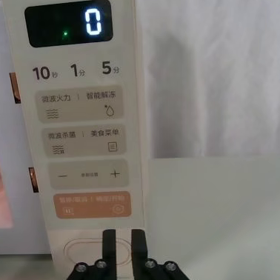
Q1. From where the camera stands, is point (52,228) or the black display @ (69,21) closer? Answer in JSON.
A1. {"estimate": "black display @ (69,21)"}

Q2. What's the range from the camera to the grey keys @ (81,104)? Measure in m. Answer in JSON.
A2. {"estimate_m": 0.192}

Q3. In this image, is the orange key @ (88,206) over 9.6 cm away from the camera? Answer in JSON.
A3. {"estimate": true}

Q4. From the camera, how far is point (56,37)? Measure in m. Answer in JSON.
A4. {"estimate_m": 0.175}

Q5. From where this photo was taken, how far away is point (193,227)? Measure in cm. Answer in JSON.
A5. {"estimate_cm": 33.2}

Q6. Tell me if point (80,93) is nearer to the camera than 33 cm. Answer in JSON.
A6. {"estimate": true}

